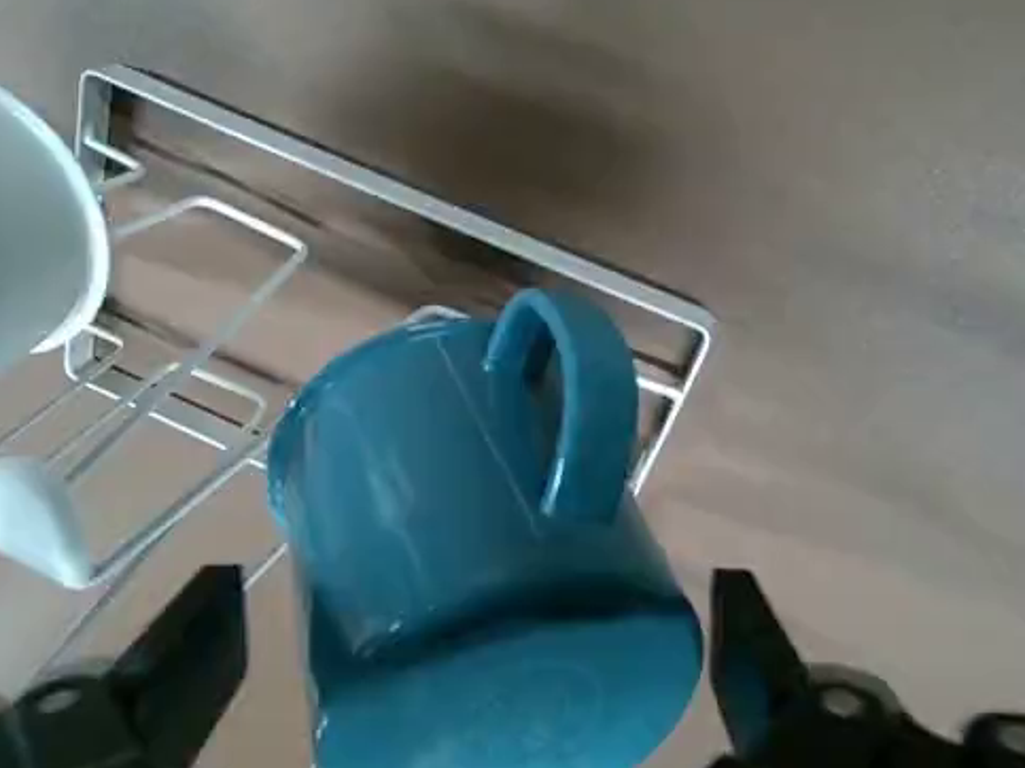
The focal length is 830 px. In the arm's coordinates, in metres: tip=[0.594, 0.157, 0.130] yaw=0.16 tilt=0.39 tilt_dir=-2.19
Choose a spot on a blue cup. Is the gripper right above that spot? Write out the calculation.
Blue cup: at (480, 571)
Where the gripper would land: (482, 584)
Error right in the image ≈ 0.010 m
Error up in the image ≈ 0.026 m
Image right, in the arm's axes = (cos(yaw), sin(yaw)) = (cos(0.16), sin(0.16)) = (0.987, 0.159)
Image up, in the arm's axes = (-sin(yaw), cos(yaw)) = (-0.159, 0.987)
Move = error right × image right + error up × image up = 0.010 × (0.987, 0.159) + 0.026 × (-0.159, 0.987) = (0.006, 0.027) m
Target = tip + move = (0.594, 0.157) + (0.006, 0.027) = (0.600, 0.184) m
Length of the move = √(0.006² + 0.027²) = 0.028 m
Lined up (within 0.02 m)? 0.028 ≥ 0.02, so no
